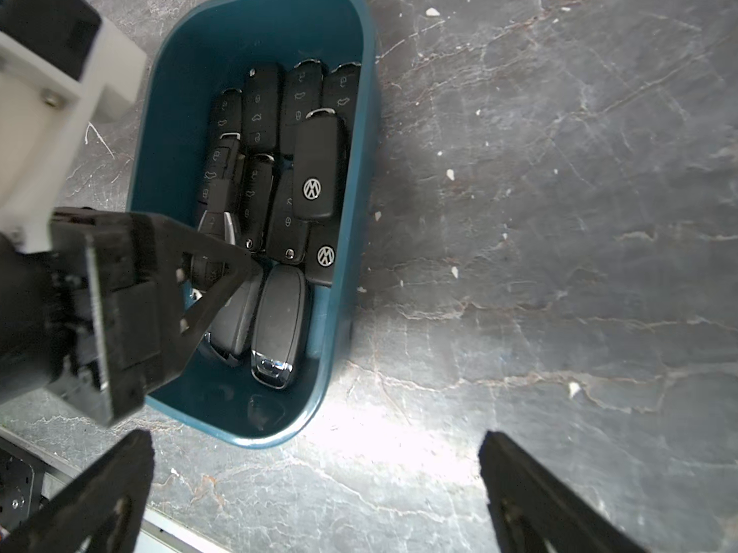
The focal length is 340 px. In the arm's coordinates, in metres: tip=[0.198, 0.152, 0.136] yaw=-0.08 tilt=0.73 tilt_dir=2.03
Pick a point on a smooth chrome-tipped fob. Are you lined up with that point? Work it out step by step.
Smooth chrome-tipped fob: at (279, 327)
Where the gripper would land if lowered vertically: (408, 370)
Gap right in the image ~ -0.084 m
Gap up in the image ~ 0.023 m
Image right, in the arm's axes = (cos(yaw), sin(yaw)) = (cos(-0.08), sin(-0.08)) = (0.997, -0.080)
Image up, in the arm's axes = (-sin(yaw), cos(yaw)) = (0.080, 0.997)
Move = gap right * image right + gap up * image up = -0.084 * (0.997, -0.080) + 0.023 * (0.080, 0.997) = (-0.082, 0.030) m
Goal = tip + move = (0.198, 0.152) + (-0.082, 0.030) = (0.116, 0.182) m
Distance to move = sqrt((-0.082)**2 + 0.030**2) = 0.087 m
Lined up (within 0.02 m)? 0.087 >= 0.02, so no
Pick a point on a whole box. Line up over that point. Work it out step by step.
Whole box: at (254, 20)
Where the gripper would land if lowered vertically: (408, 370)
Gap right in the image ~ -0.084 m
Gap up in the image ~ 0.212 m
Image right, in the arm's axes = (cos(yaw), sin(yaw)) = (cos(-0.08), sin(-0.08)) = (0.997, -0.080)
Image up, in the arm's axes = (-sin(yaw), cos(yaw)) = (0.080, 0.997)
Move = gap right * image right + gap up * image up = -0.084 * (0.997, -0.080) + 0.212 * (0.080, 0.997) = (-0.067, 0.218) m
Goal = tip + move = (0.198, 0.152) + (-0.067, 0.218) = (0.131, 0.370) m
Distance to move = sqrt((-0.067)**2 + 0.218**2) = 0.228 m
Lined up before the move (within 0.02 m)? 0.228 >= 0.02, so no
